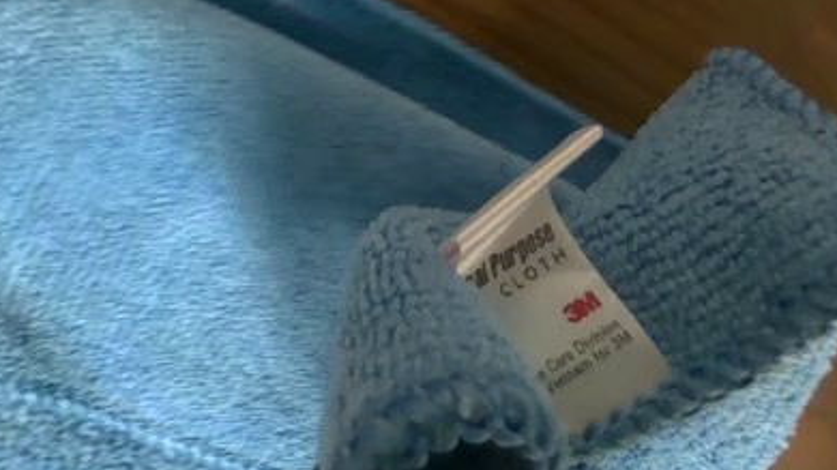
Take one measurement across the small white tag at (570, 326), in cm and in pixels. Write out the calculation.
True size ≈ 3.1 cm
Edges: (503, 230), (625, 404)
Size in pixels = √((625 − 503)² + (404 − 230)²) = 213 px
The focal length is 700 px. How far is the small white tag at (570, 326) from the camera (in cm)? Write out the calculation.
Depth = focal length × true size / size in pixels = 700 × 3.1 / 213 = 10.2 cm
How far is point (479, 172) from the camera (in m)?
0.14
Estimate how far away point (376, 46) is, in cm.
12.8
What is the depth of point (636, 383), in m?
0.10
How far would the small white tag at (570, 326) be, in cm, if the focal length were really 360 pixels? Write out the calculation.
Depth = focal length × true size / size in pixels = 360 × 3.1 / 213 = 5.2 cm
